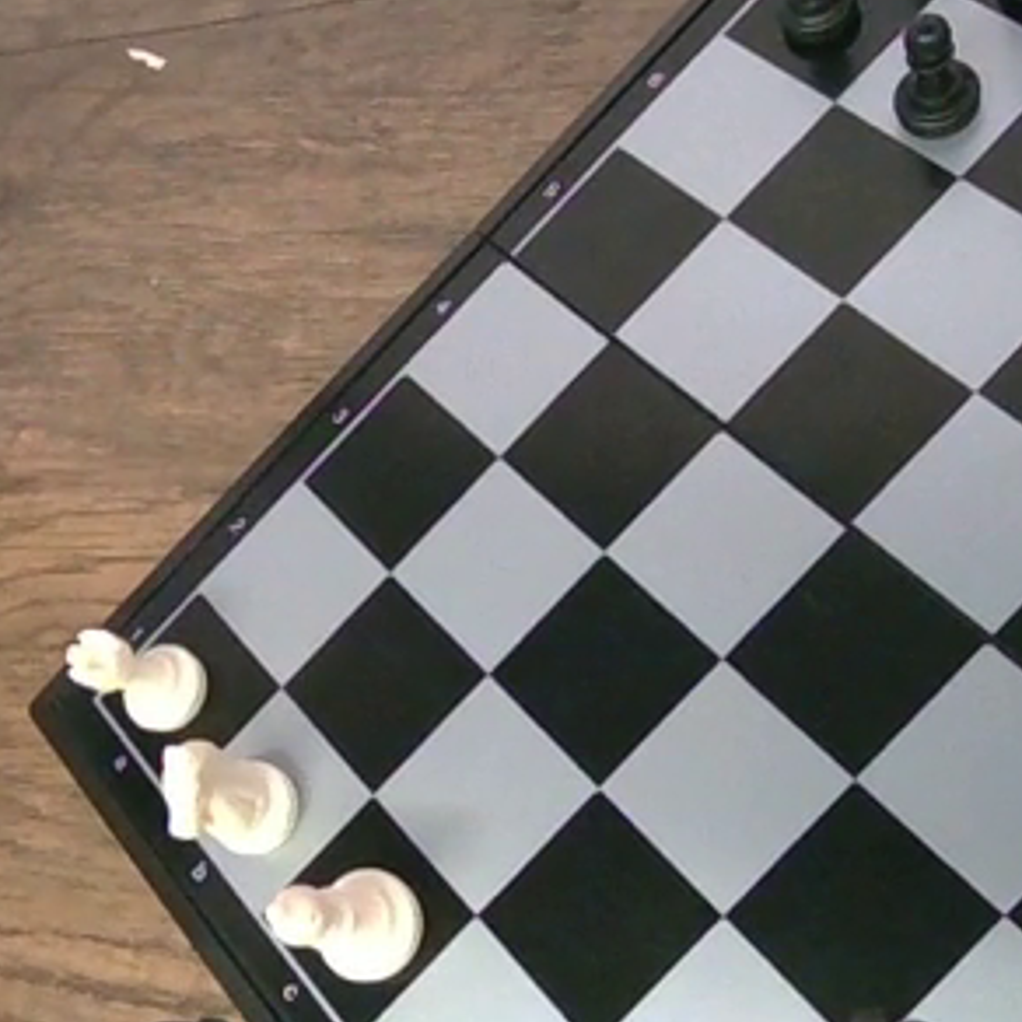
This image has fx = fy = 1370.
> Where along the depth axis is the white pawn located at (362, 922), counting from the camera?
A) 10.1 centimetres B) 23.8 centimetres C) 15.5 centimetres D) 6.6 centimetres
B
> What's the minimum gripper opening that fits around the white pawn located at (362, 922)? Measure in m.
0.018 metres.
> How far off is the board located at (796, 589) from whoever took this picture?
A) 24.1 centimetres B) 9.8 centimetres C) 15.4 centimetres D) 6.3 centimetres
A
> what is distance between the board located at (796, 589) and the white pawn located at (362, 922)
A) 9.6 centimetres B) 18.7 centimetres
A
